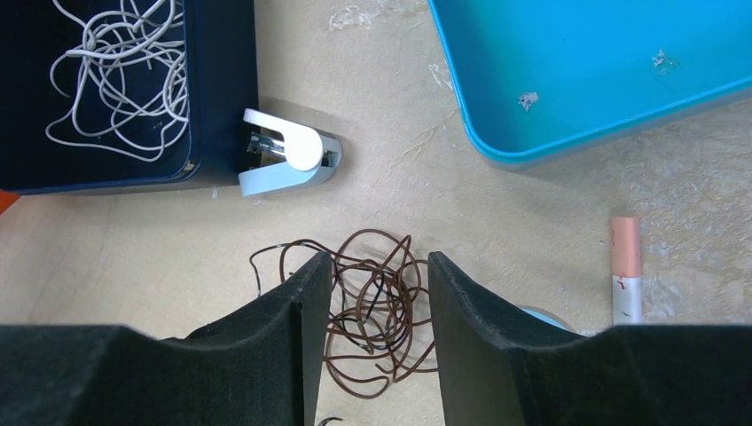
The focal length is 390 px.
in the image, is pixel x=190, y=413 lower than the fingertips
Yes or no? Yes.
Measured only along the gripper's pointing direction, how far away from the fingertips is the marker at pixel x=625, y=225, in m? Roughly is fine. About 0.03 metres along the axis.
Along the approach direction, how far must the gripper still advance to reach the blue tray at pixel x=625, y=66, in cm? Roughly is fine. It's 10 centimetres.
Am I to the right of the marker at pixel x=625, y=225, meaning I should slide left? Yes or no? No
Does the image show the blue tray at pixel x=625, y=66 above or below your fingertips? The blue tray at pixel x=625, y=66 appears above the fingertips in the image.
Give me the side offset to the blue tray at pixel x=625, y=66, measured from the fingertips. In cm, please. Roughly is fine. From here, 12 centimetres right.
